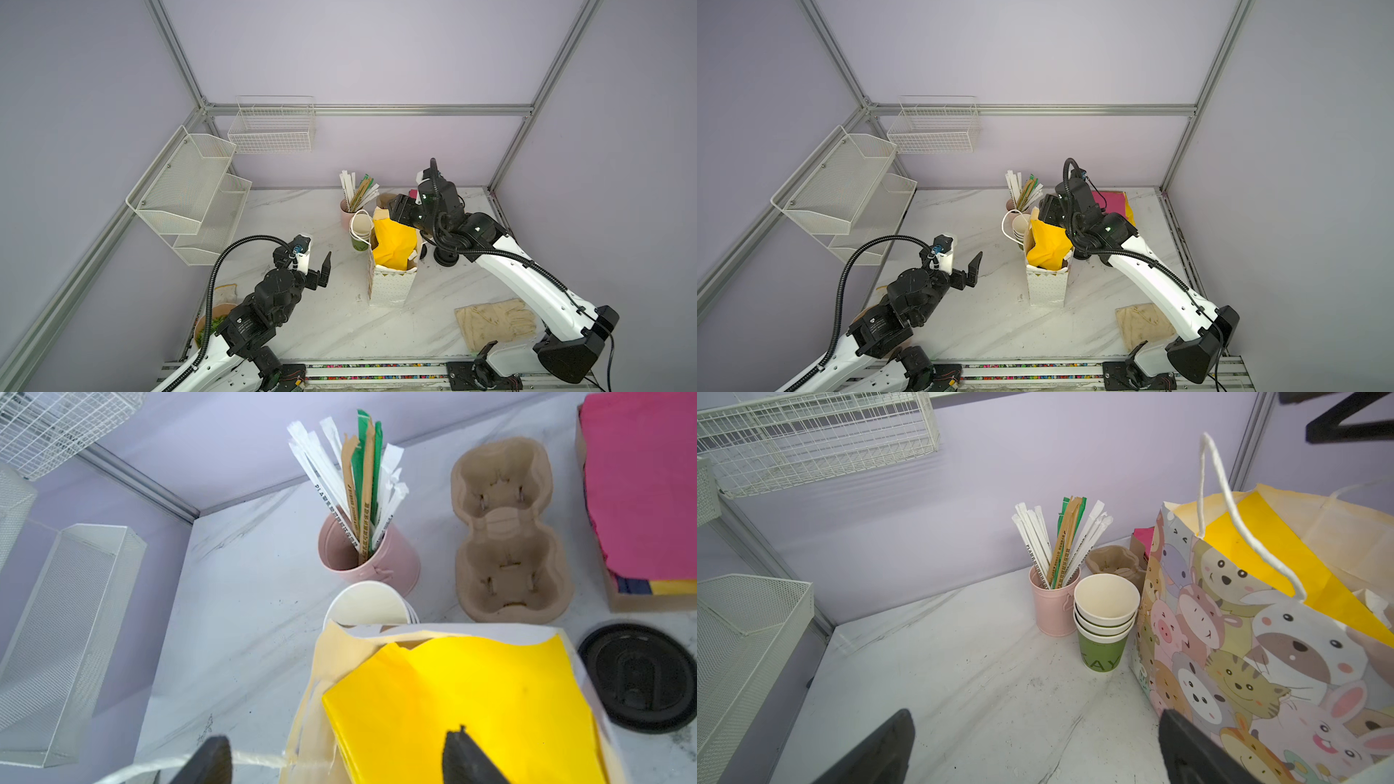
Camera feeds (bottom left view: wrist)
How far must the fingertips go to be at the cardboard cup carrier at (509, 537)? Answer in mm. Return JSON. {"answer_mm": 346}
